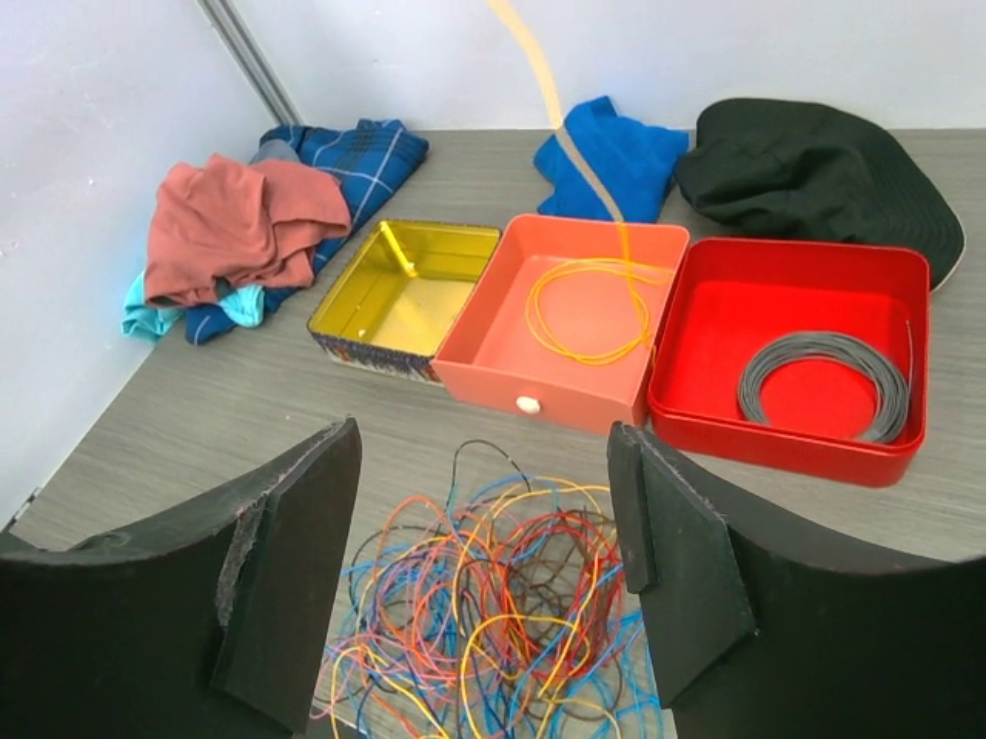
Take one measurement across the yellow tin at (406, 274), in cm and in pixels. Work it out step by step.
Real size ≈ 18.1 cm
Endpoints: (365, 369), (429, 222)
Apparent size = √((429 - 365)² + (369 - 222)²) = 160 px
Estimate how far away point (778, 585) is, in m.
0.07
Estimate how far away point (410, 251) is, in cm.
71.5
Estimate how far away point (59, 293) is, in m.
0.73
